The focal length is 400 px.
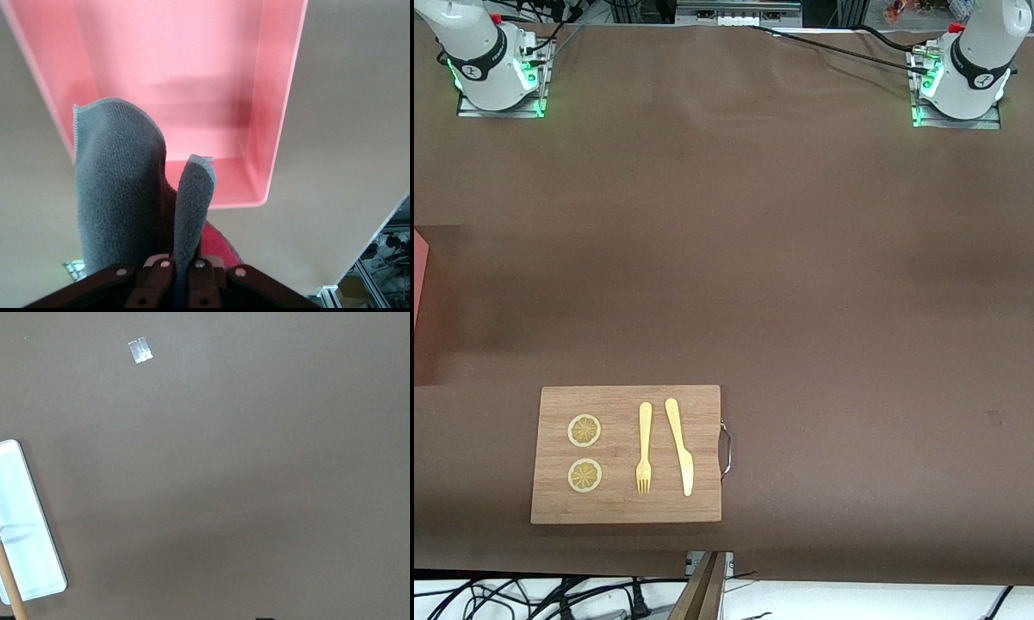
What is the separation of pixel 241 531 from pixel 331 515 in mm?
129

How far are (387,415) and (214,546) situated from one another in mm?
300

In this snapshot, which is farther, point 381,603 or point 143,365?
point 381,603

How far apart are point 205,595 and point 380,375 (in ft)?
1.30

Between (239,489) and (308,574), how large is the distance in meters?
0.17

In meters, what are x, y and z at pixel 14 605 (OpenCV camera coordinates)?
(-0.240, 0.177, 0.483)

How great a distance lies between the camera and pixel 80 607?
0.60 meters

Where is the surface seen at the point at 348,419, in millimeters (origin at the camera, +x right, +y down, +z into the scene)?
(196, -63, 578)

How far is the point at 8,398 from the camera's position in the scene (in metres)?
0.55

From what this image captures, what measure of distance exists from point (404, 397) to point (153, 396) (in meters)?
0.34

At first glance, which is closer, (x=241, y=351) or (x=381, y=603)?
(x=241, y=351)

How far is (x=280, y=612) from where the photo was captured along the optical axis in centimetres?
61.3

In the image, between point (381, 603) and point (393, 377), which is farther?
point (381, 603)

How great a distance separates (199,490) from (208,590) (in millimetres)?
153

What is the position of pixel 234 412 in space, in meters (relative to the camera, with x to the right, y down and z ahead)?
(0.040, -0.074, 0.568)

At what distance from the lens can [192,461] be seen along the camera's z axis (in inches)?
22.63

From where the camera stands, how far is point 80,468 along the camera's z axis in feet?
1.86

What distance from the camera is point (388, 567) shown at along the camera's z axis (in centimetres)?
61.1

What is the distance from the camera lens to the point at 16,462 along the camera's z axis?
21.86 inches

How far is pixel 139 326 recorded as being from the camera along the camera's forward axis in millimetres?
546

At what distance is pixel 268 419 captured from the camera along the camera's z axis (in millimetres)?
572
